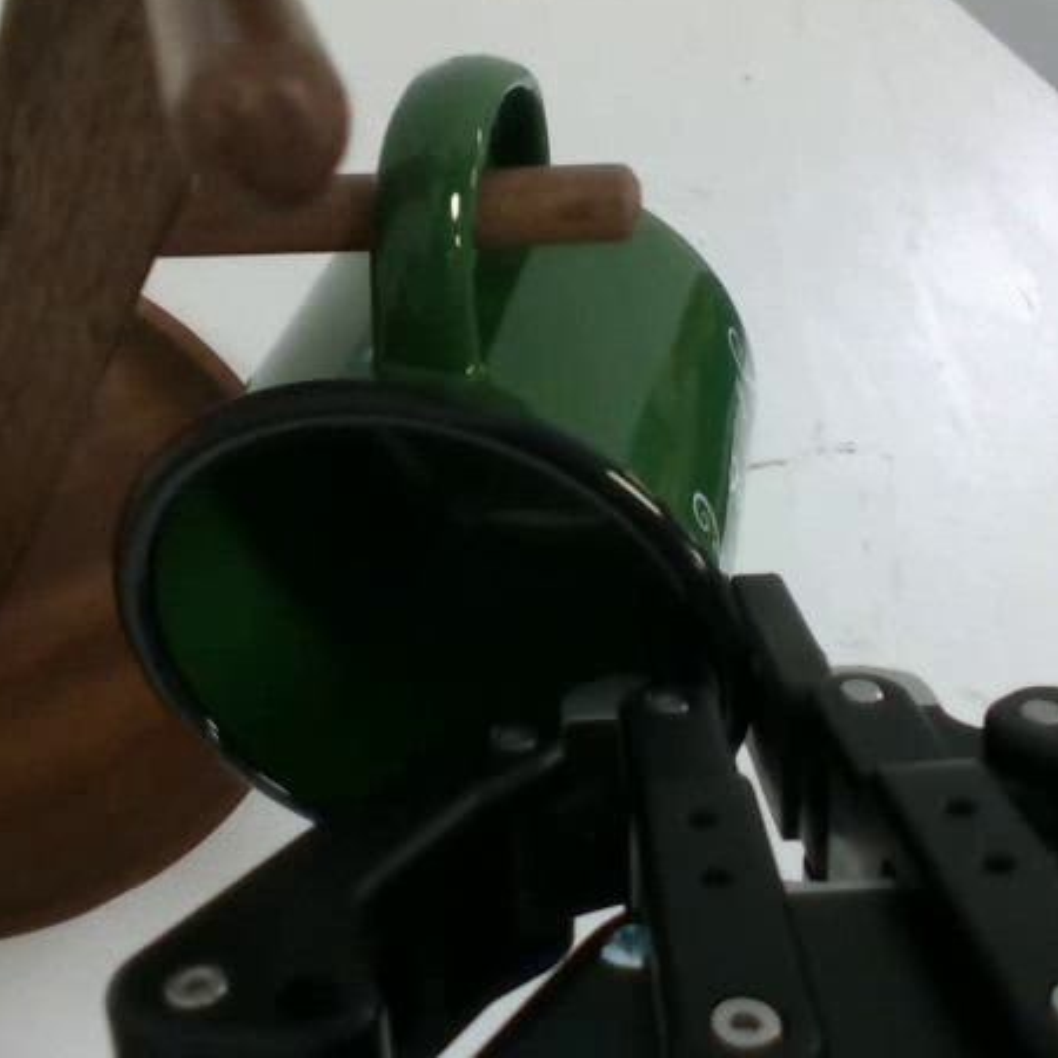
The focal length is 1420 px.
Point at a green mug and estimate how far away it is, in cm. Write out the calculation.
Position in the image: (459, 506)
Edges: (276, 793), (665, 225)
Size in the image = sqrt((665 - 276)^2 + (793 - 225)^2) = 688 px
Physical size: about 10.6 cm
Distance = focal length * physical size / size in the image = 1420 * 10.6 / 688 = 21.9 cm
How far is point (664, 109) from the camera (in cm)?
44.8
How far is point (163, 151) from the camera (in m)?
0.153
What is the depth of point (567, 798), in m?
0.147
